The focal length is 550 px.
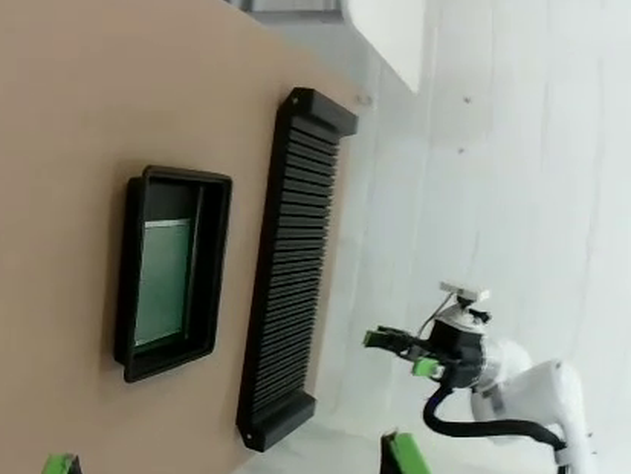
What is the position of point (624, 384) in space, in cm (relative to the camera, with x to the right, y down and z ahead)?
(102.4, 45.1, 157.4)

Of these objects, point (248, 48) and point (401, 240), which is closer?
point (248, 48)

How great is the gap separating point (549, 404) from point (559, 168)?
1.170 m

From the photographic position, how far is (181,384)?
1.874 feet

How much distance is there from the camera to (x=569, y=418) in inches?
27.56

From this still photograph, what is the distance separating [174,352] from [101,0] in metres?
0.337

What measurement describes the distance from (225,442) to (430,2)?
1.682 m

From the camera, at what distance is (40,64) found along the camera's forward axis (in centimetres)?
34.4

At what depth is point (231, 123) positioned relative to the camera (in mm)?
593

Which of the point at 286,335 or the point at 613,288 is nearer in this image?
the point at 286,335

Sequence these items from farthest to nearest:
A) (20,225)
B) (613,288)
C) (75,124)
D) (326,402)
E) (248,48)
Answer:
1. (326,402)
2. (613,288)
3. (248,48)
4. (75,124)
5. (20,225)

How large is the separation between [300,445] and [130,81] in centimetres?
179.2

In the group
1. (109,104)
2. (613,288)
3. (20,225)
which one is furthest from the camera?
(613,288)

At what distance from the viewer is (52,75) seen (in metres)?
0.357

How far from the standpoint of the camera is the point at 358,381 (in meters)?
1.906

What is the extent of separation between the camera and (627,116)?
1.610 meters

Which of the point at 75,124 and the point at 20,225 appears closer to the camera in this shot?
the point at 20,225

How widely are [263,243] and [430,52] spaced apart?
4.593 feet

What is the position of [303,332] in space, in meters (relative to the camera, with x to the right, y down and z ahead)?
(-0.017, 0.144, 0.827)

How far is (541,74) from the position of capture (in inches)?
67.36

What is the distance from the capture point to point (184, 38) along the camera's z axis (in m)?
0.492

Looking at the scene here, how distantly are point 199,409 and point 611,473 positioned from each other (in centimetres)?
159.2

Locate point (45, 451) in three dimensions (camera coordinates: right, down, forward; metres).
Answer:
(-0.221, 0.176, 0.393)
